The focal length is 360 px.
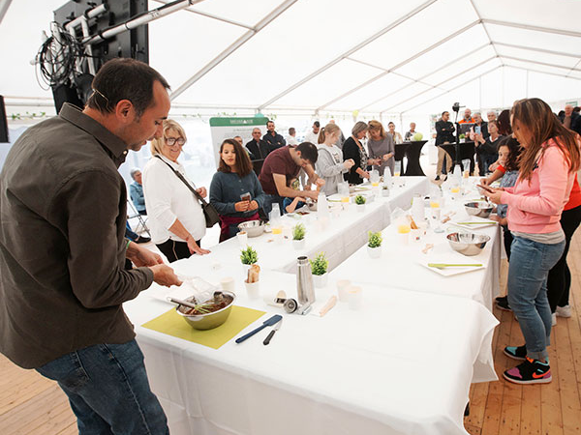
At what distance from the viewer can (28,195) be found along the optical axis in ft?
3.06

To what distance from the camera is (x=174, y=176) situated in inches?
96.6

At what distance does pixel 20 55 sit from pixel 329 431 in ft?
17.9

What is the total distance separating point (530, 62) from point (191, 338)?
13063 millimetres

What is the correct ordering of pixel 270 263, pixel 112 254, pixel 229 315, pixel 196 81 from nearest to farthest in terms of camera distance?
pixel 112 254 → pixel 229 315 → pixel 270 263 → pixel 196 81

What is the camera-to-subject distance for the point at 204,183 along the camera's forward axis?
8467mm

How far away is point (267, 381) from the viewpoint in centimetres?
110

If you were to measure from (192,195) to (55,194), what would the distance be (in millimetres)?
1672

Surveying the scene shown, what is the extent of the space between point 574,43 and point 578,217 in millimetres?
7734

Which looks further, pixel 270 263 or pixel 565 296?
pixel 565 296

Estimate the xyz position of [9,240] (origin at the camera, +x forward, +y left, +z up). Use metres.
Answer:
(1.01, 0.73, -0.06)

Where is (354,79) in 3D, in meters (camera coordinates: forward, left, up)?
(8.79, -1.63, 3.45)

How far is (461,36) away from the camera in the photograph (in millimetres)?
8032

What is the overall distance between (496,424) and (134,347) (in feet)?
5.75

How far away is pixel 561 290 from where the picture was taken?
2.19m

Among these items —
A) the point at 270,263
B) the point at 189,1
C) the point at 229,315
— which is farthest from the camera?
the point at 189,1

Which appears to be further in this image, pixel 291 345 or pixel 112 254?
pixel 291 345

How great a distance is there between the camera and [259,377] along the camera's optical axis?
3.68 ft

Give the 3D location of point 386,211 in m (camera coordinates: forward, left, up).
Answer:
(3.62, -1.01, 0.06)

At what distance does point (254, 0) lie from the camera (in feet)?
15.2

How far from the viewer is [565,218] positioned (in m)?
2.02

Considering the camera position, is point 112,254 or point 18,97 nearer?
point 112,254

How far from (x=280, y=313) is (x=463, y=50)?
10.5 m
